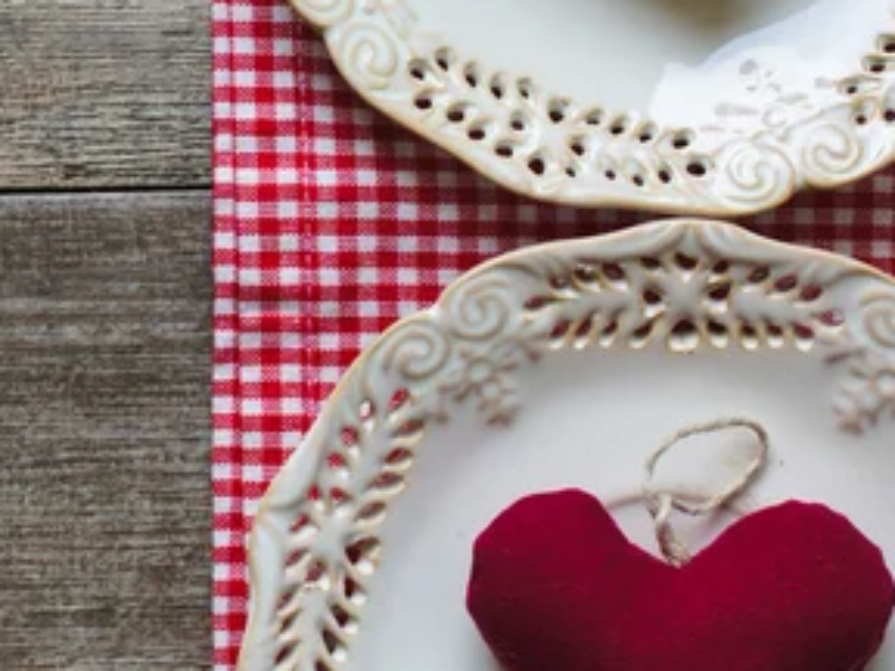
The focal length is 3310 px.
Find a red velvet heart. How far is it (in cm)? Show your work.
Location: (675, 647)
Opposite edges: (483, 635), (874, 653)
Span in pixels = √((874 − 483)² + (653 − 635)²) = 391 px
Physical span ≈ 8.5 cm
Distance = focal length × physical span / span in pixels = 3310 × 8.5 / 391 = 72.0 cm
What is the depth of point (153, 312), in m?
0.755
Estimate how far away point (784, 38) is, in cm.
75.3
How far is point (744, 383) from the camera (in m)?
0.743
